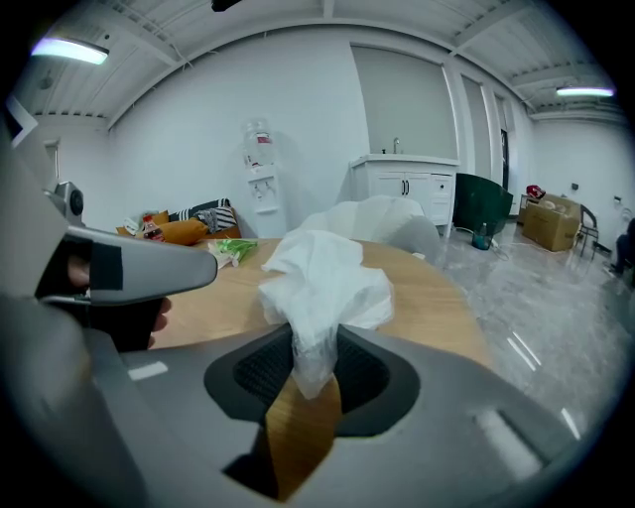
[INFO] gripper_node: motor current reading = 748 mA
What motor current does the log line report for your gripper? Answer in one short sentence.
The log line reports a motor current of 748 mA.
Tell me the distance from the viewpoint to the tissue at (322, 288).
0.4 feet
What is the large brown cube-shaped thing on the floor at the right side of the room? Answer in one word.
Box
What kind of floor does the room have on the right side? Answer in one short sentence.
The floor is shiny and grey.
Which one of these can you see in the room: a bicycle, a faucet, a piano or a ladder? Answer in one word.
Faucet
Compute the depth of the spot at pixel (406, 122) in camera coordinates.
4.2 feet
